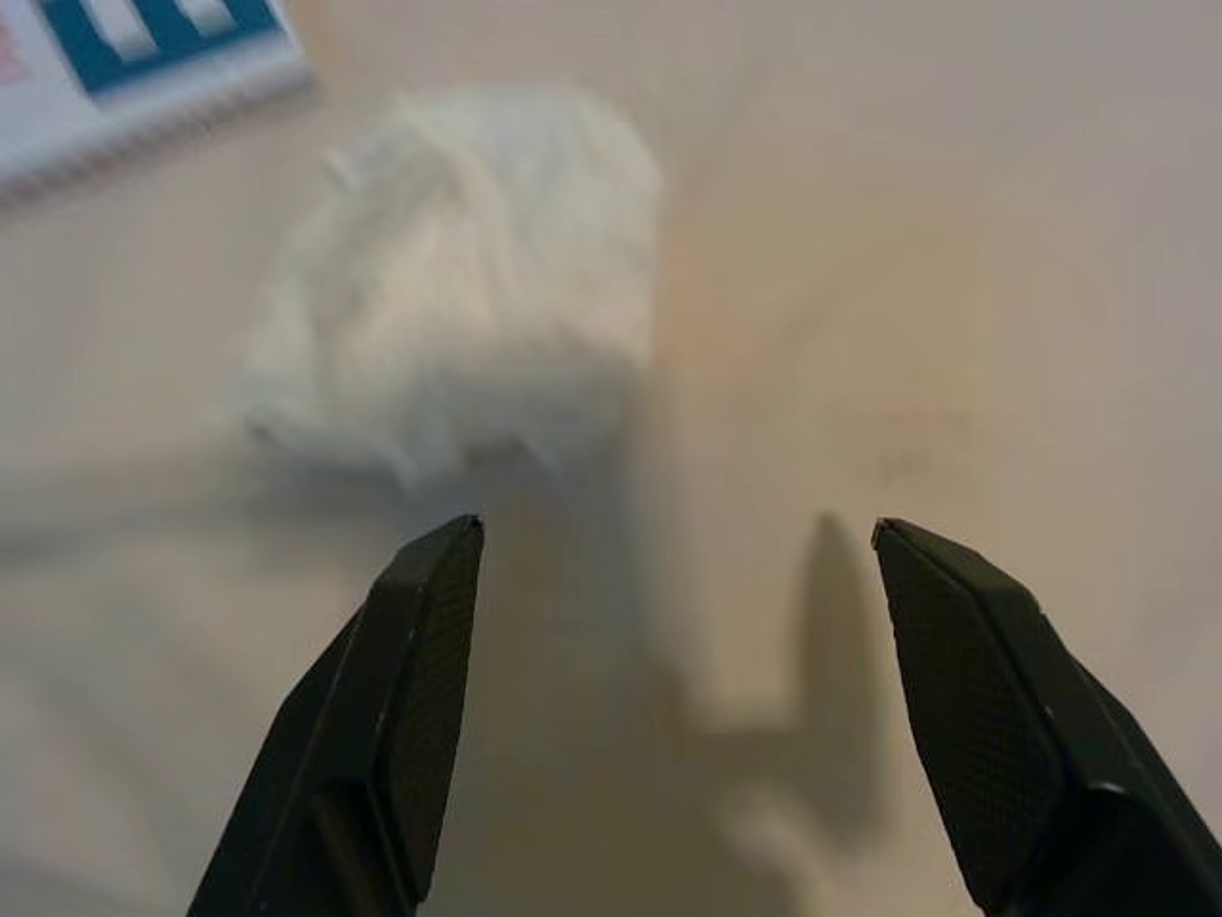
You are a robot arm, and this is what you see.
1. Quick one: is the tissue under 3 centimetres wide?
No
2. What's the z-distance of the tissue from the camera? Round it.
13 centimetres or so.
